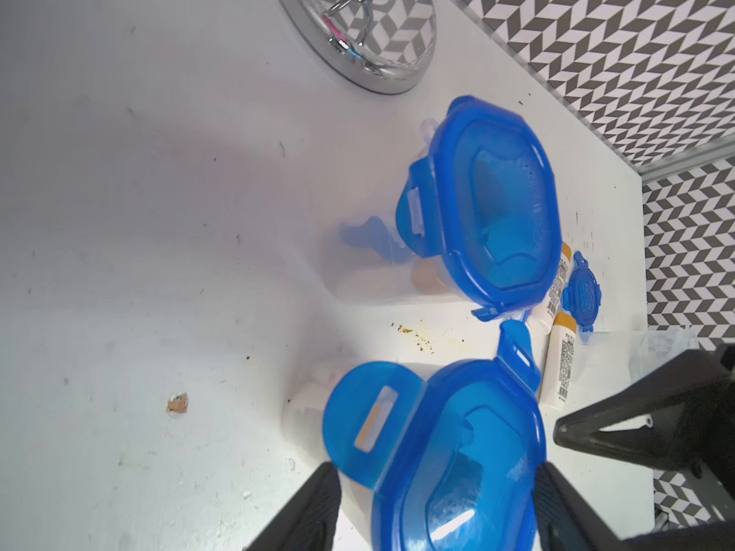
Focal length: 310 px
**Question:** Could you tell me how far apart the point at column 326, row 327 and the loose blue lid at pixel column 582, row 290 really are? Reply in plain English.
**Answer:** Straight line: 390mm.

**Question:** Depth estimate for the loose blue lid at pixel column 582, row 290, please. Reply in plain English.
**Answer:** Roughly 412mm.

**Question:** Any idea how far the point at column 463, row 230 is from the point at column 123, row 51? Reply in plain English.
**Answer:** That's roughly 213mm.

**Question:** Distance from the point at column 174, row 392 to the point at column 156, row 251? Reply in plain English.
**Answer:** 75mm

**Question:** distance the point at column 719, row 455 and the point at column 618, row 94
Reply in plain English.
**Answer:** They're about 540mm apart.

**Question:** Report the depth value at the point at column 463, row 230. Reply in plain English.
**Answer:** I'd say 119mm.

